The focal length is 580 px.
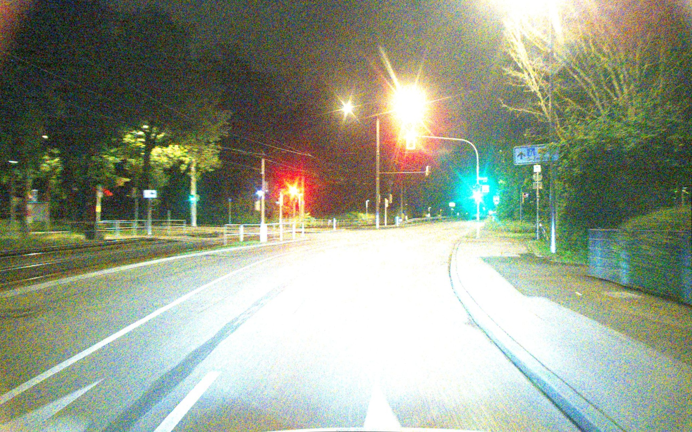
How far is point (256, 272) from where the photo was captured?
14.8 m

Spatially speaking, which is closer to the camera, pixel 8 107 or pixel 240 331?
pixel 240 331

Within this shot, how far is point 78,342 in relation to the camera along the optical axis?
6.89 metres

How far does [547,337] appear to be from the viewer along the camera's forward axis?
6971 millimetres

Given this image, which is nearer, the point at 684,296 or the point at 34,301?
the point at 684,296

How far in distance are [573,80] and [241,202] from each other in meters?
50.4

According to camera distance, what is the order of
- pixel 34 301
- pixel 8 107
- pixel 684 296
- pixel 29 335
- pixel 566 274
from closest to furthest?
pixel 29 335
pixel 684 296
pixel 34 301
pixel 566 274
pixel 8 107

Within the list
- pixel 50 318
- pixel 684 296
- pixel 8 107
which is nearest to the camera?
pixel 50 318

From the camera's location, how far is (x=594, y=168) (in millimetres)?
17819

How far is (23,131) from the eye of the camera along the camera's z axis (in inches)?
991

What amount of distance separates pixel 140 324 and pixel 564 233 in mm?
17522

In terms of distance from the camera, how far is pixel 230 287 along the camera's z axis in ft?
39.3

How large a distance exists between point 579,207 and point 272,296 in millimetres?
12575

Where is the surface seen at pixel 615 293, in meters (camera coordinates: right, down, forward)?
(4.66, 1.36, 10.30)

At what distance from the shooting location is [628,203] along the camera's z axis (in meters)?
18.9

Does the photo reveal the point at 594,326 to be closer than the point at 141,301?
Yes

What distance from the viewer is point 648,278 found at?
1077 centimetres

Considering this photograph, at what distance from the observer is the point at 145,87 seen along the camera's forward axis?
41.3 metres

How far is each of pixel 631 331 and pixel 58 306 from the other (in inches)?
341

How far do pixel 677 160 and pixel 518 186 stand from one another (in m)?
38.5

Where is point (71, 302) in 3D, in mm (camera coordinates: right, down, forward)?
(-4748, 1464, 9880)

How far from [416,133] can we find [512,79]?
13.2m

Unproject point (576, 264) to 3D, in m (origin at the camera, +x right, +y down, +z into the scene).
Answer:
(6.39, 1.42, 16.54)
